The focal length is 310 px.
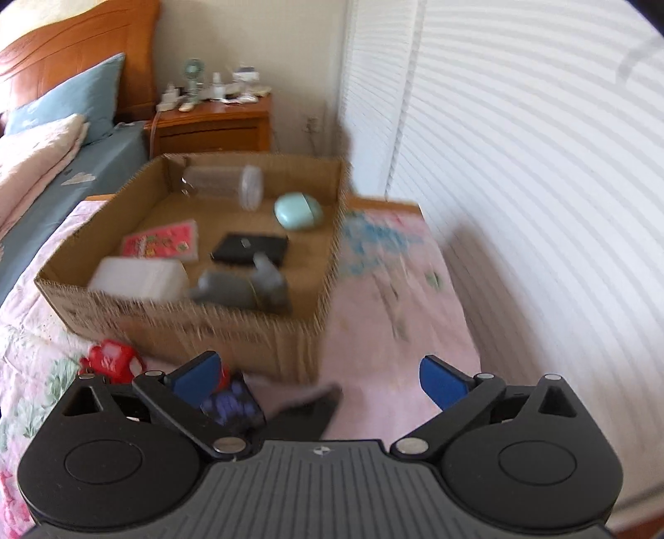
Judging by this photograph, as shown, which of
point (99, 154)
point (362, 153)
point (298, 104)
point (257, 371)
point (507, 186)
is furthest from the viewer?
point (298, 104)

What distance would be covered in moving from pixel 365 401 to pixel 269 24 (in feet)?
4.742

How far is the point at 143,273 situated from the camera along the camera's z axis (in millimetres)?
219

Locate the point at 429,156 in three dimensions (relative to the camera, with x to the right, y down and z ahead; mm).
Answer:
(205, -250, 537)

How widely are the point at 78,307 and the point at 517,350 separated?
1.589ft

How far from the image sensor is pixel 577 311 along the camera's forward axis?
247 mm

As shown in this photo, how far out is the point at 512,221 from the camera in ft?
1.135

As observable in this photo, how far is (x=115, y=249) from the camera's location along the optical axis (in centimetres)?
28.7

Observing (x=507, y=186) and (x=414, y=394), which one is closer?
(x=414, y=394)

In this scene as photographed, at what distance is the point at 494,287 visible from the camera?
1.295ft

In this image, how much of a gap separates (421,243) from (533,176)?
0.169 meters

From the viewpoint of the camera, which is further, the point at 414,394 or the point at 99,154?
the point at 99,154

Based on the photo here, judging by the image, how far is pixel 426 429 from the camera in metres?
0.061

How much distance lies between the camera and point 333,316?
0.891 ft

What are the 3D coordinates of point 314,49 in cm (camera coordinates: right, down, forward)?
(-4.0, -105.2, 109.1)

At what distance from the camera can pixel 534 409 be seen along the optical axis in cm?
6.2

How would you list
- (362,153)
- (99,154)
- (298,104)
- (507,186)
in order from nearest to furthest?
(507,186)
(99,154)
(362,153)
(298,104)

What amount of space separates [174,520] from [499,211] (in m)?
0.450

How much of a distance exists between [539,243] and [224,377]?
358mm

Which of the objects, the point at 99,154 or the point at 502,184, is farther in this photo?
the point at 99,154

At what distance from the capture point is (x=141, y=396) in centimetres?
7.2

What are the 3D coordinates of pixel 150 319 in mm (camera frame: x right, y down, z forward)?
(-114, 23, 181)

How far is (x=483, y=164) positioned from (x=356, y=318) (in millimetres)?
312
